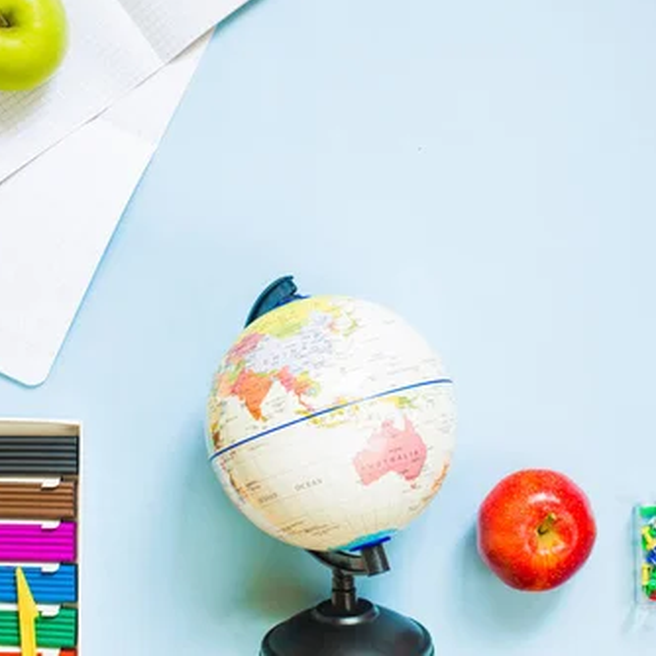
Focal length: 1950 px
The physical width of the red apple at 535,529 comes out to 69 mm.
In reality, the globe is 132 mm wide.
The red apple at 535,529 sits 1101 mm from the camera.
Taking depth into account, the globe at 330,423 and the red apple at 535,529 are 165 mm apart.
